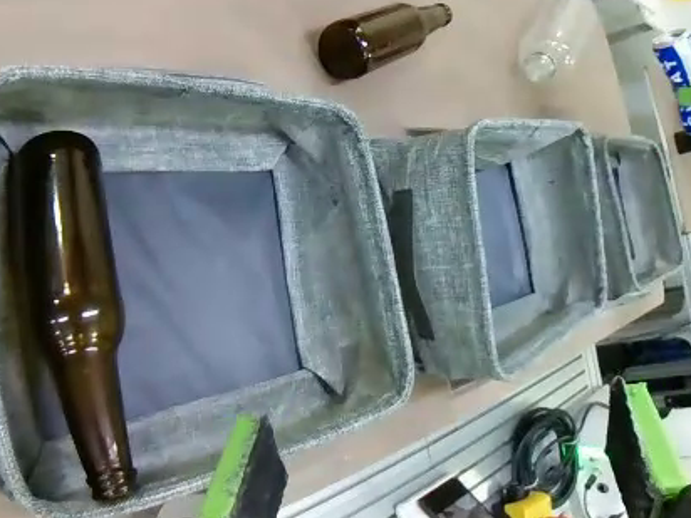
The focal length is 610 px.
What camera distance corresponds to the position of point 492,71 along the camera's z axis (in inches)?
29.03

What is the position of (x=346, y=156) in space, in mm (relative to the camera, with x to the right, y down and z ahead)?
(0, -76, 450)

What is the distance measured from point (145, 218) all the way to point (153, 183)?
0.025 m

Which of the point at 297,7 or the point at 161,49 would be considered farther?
the point at 297,7

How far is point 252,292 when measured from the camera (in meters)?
0.437

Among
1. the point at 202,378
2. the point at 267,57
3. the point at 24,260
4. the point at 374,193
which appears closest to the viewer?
the point at 24,260

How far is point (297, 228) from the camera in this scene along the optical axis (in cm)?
47.0

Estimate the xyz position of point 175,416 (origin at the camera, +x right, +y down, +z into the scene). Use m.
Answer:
(-0.111, 0.101, 0.375)

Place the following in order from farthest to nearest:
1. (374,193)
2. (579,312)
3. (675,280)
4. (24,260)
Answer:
(675,280)
(579,312)
(374,193)
(24,260)

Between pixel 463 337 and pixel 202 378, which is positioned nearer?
pixel 202 378

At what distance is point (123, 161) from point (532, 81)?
615 millimetres

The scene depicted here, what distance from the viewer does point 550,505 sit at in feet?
2.810

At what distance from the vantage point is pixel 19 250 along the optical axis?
0.295 metres

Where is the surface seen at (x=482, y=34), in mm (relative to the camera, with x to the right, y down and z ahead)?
(172, -291, 735)

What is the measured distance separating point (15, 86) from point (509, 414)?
0.787m

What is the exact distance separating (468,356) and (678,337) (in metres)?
1.837

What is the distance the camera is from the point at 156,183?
0.395 meters

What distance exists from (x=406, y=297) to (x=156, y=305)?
8.45 inches

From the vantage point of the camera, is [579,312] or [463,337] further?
[579,312]

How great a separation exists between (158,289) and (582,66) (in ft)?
2.819

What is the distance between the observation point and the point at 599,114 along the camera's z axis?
0.973m

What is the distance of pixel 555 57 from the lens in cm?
74.7

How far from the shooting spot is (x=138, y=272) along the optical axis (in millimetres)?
377
